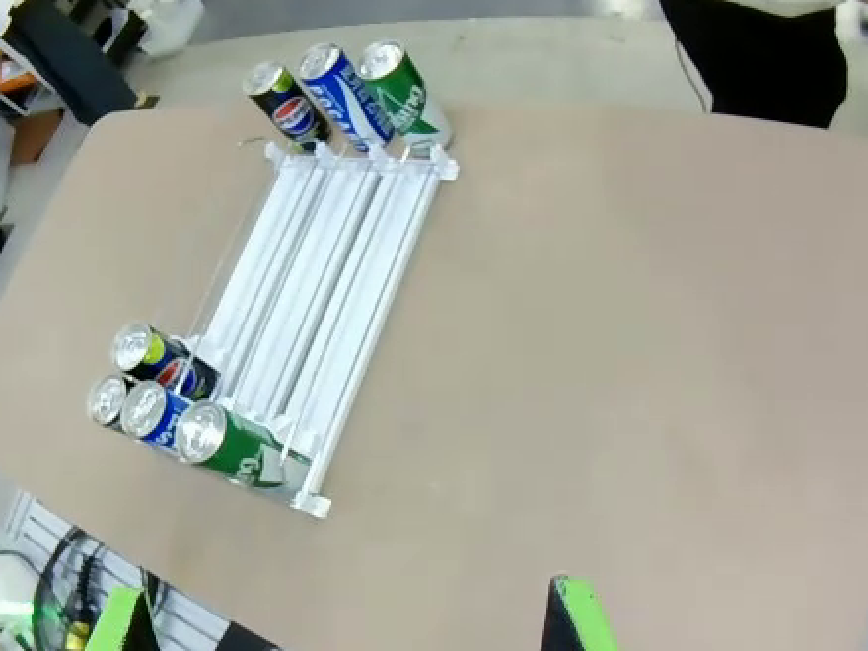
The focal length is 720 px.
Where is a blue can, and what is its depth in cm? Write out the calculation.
Pixel: (152, 413)
Opposite edges: (142, 441), (163, 388)
Size in pixels = √((163 - 142)² + (441 - 388)²) = 57 px
Actual size ≈ 4.9 cm
Depth = focal length × actual size / size in pixels = 720 × 4.9 / 57 = 61.9 cm
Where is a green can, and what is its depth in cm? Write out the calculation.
Pixel: (217, 438)
Opposite edges: (229, 477), (255, 424)
Size in pixels = √((255 - 229)² + (477 - 424)²) = 59 px
Actual size ≈ 4.9 cm
Depth = focal length × actual size / size in pixels = 720 × 4.9 / 59 = 59.8 cm
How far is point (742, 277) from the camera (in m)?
0.542
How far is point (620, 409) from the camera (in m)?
0.556
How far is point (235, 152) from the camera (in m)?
0.900
